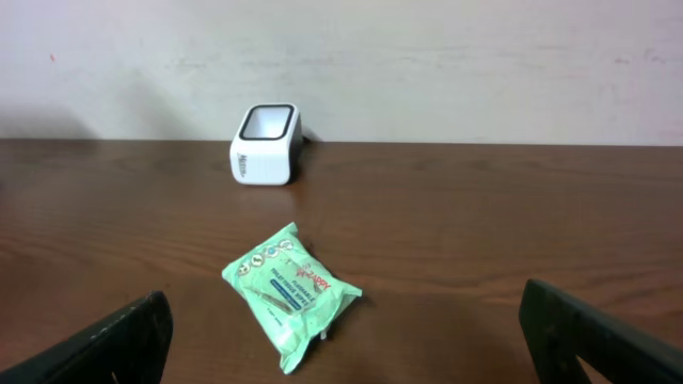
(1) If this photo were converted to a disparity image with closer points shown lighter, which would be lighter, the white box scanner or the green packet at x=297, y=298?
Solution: the green packet
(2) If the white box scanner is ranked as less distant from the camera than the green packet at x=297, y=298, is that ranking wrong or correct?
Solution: wrong
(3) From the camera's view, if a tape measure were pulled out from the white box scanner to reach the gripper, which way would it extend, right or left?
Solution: right
